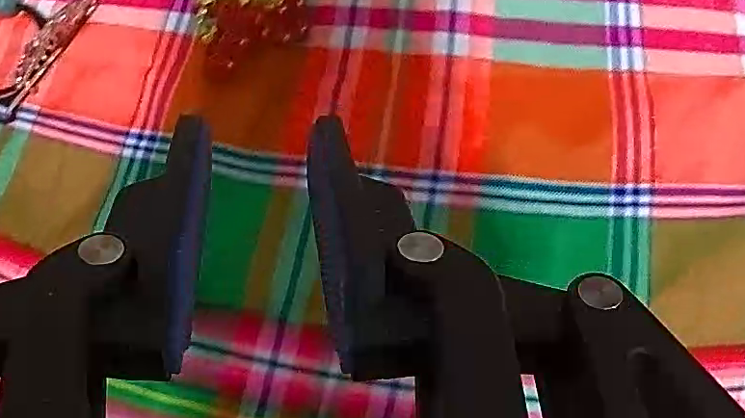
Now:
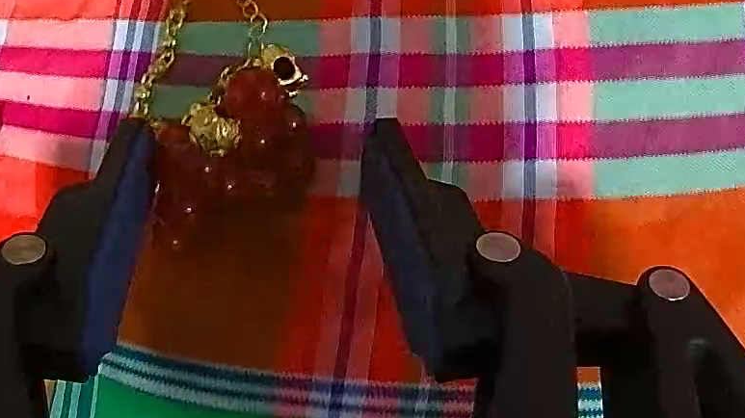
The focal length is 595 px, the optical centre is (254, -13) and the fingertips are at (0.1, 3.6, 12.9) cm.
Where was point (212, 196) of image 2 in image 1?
[255, 34]
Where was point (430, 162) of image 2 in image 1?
[388, 29]
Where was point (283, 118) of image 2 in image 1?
[300, 1]
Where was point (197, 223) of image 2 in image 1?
[244, 50]
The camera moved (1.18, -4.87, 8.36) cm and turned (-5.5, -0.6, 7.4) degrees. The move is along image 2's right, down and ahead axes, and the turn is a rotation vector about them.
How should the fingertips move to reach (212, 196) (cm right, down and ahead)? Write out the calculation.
Match in image 1: (255, 34)
Lens distortion: small
Without the rotation = (255, 34) rotated by (5.5, 0.6, -7.4) degrees = (264, -24)
Shift in y = -24 - 196 = -220 px
Pixels from centre = -24 - (-13) = -11 px
Depth = (focal length · move down - pixels from centre · move ahead) / shift = (595 · (-4.87) - (-11) · 8.36) / (-220) = (-2897.65 - (-91.96)) / (-220) = -2805.69 / (-220) = 12.8 cm
Right of the camera ≈ -0.9 cm
Down from the camera ≈ 4.7 cm
From the fingertips = (right, down, depth) - fingertips = (-0.9, 4.7, 12.8) - (0.1, 3.6, 12.9) = (-1.0, 1.1, -0.1) cm
Between the fingers? maybe
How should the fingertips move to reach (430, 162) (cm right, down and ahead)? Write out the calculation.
Match in image 1: (388, 29)
Lens distortion: large, but it has little effect on this depth
Without the rotation = (388, 29) rotated by (5.5, 0.6, -7.4) degrees = (395, -46)
Shift in y = -46 - 162 = -208 px
Pixels from centre = -46 - (-13) = -33 px
Depth = (focal length · move down - pixels from centre · move ahead) / shift = (595 · (-4.87) - (-33) · 8.36) / (-208) = (-2897.65 - (-275.88)) / (-208) = -2621.77 / (-208) = 12.6 cm
Right of the camera ≈ 4.0 cm
Down from the camera ≈ 3.9 cm
From the fingertips = (right, down, depth) - fingertips = (4.0, 3.9, 12.6) - (0.1, 3.6, 12.9) = (3.9, 0.3, -0.3) cm
Between the fingers? maybe
